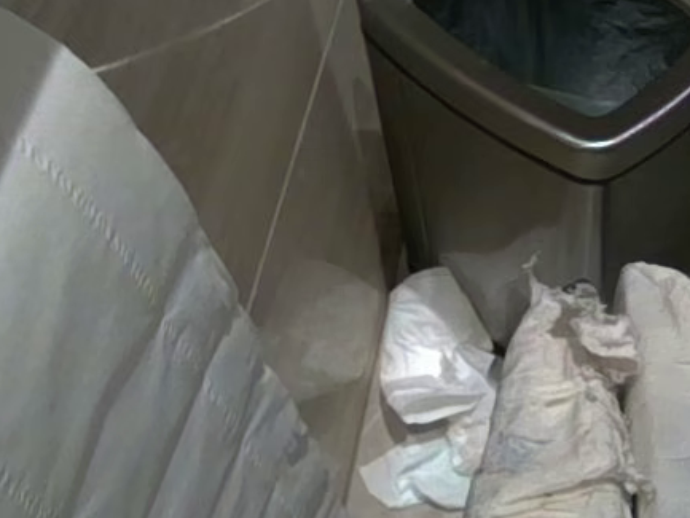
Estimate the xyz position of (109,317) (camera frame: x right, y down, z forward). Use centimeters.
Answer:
(-4.6, 1.3, 21.6)

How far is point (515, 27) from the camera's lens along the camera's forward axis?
74.6 cm

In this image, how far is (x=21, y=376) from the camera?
19.2cm

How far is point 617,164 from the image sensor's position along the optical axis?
0.584 m

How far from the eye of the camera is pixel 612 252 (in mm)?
655

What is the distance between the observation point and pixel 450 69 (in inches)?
24.50

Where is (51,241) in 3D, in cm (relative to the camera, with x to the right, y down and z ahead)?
(-5.2, -0.2, 19.9)

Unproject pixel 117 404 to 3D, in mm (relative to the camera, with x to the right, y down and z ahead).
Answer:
(-46, 31, 221)

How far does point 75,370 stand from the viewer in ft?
0.678

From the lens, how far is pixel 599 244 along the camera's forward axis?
64.2 centimetres

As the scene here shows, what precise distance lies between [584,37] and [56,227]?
0.591m

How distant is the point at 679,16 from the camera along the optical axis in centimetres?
64.6

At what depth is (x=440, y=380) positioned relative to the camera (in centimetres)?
80.6
